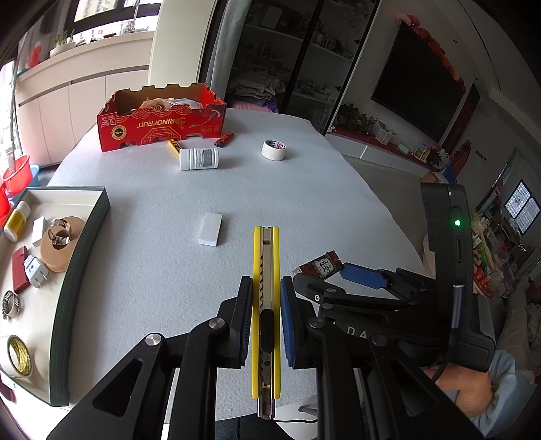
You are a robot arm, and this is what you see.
| depth of the spot at pixel (160, 266) | 22.0 cm |
| lens-to-spot at pixel (144, 214) distance | 26.1 cm |
| the spot at pixel (432, 153) to the spot at pixel (180, 218) straight line | 363.0 cm |
| the spot at pixel (432, 153) depth | 230.5 cm |
